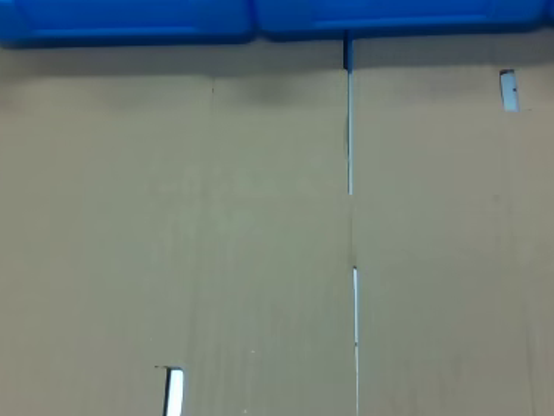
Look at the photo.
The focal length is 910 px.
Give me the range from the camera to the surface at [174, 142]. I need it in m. 0.471 m.
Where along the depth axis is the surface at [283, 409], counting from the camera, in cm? 39.0 cm.
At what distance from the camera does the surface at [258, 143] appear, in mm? 467 mm.
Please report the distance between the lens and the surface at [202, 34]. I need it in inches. 19.3 in.
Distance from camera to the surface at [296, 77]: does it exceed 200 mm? Yes.
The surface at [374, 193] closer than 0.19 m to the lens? No.
